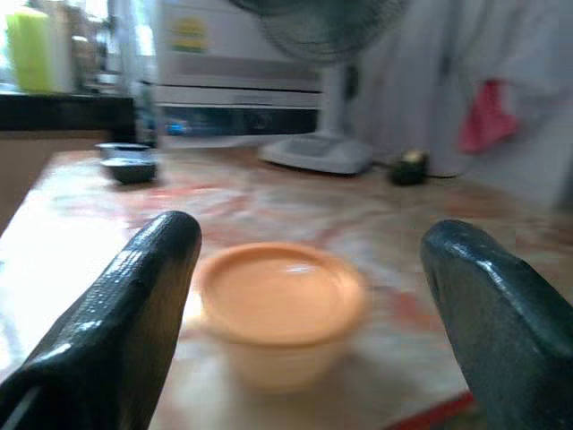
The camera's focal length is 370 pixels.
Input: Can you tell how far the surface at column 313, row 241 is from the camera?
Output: 43.7cm
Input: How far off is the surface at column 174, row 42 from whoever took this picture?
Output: 91.7cm
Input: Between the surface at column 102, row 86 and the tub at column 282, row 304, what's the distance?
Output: 106.5cm
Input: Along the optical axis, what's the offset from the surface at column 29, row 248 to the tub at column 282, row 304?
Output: -13.3cm
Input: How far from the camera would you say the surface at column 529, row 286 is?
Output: 6.5cm
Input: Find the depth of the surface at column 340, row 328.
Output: 20.7cm
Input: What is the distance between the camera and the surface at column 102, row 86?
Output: 105.3cm
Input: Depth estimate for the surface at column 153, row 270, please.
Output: 7.1cm
